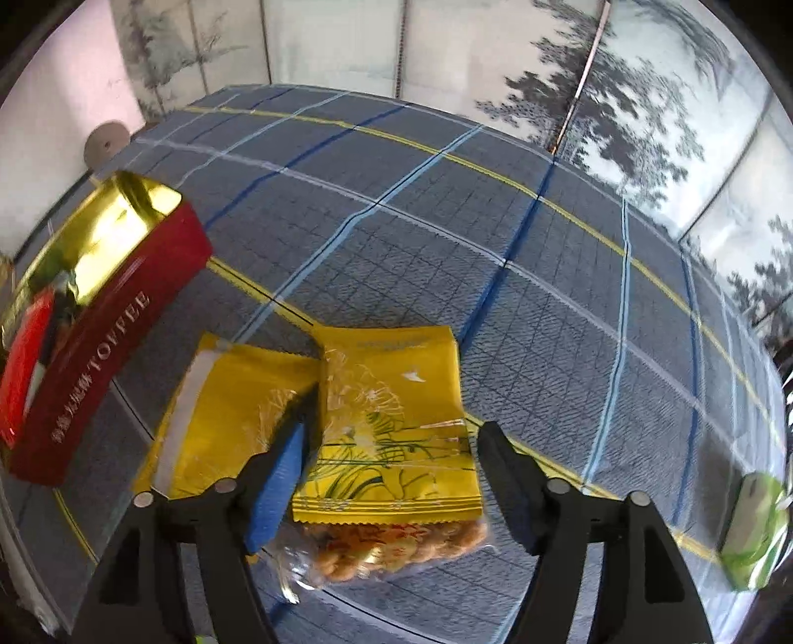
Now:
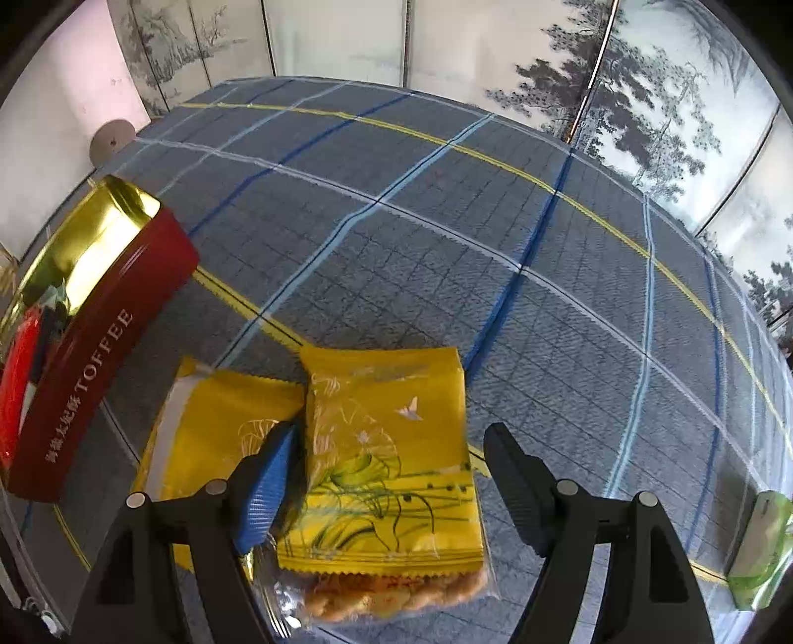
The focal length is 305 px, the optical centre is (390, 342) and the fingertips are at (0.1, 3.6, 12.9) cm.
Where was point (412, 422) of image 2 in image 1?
[415, 383]
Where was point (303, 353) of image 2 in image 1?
[314, 331]
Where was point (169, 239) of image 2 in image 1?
[186, 229]
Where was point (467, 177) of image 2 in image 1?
[457, 183]
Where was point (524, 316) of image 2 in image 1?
[509, 302]
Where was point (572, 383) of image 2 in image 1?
[553, 361]
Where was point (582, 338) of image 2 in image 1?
[561, 322]
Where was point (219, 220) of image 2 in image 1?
[230, 217]
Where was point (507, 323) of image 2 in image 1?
[493, 308]
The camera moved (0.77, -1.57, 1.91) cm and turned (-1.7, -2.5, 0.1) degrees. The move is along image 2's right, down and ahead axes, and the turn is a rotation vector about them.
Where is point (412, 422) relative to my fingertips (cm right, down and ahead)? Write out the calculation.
Match in image 1: (415, 383)
Lens distortion: small
With the camera's turn undone = (415, 383) rotated by (1.7, 2.5, -0.1) degrees = (428, 374)
Shift in y = 374 − 422 = -48 px
Pixels from centre = 374 − 342 = 32 px
Depth = (focal length × move down − pixels from centre × move ahead) ÷ shift = (305 × (-1.57) − 32 × 1.91) ÷ (-48) = (-478.85 − 61.12) ÷ (-48) = -539.97 ÷ (-48) = 11.2 cm
Right of the camera = (x − centre x) × depth ÷ focal length = (412 − 390) × 11.2 ÷ 305 = 0.8 cm
Down from the camera = (y − centre y) × depth ÷ focal length = (422 − 342) × 11.2 ÷ 305 = 2.9 cm
Offset = (right, down, depth) − fingertips = (0.8, 2.9, 11.2) − (0.1, 3.6, 12.9) = (0.7, -0.7, -1.7) cm
Is that point where the fingertips would close? maybe
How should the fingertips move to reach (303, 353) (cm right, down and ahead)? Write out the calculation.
Match in image 1: (314, 331)
Lens distortion: small
With the camera's turn undone = (314, 331) rotated by (1.7, 2.5, -0.1) degrees = (328, 322)
Shift in y = 322 − 353 = -31 px
Pixels from centre = 322 − 342 = -20 px
Depth = (focal length × move down − pixels from centre × move ahead) ÷ shift = (305 × (-1.57) − (-20) × 1.91) ÷ (-31) = (-478.85 − (-38.2)) ÷ (-31) = -440.65 ÷ (-31) = 14.2 cm
Right of the camera = (x − centre x) × depth ÷ focal length = (303 − 390) × 14.2 ÷ 305 = -4.1 cm
Down from the camera = (y − centre y) × depth ÷ focal length = (353 − 342) × 14.2 ÷ 305 = 0.5 cm
Offset = (right, down, depth) − fingertips = (-4.1, 0.5, 14.2) − (0.1, 3.6, 12.9) = (-4.2, -3.1, 1.3) cm
Is that point where the fingertips would close? no
